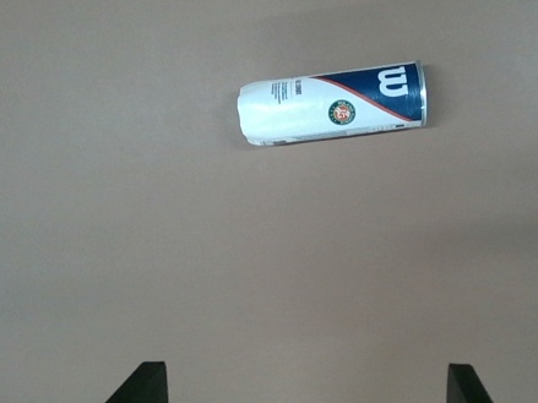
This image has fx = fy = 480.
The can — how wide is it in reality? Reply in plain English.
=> Just about 2.8 inches.
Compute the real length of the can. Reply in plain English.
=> I'd guess 8.3 inches.
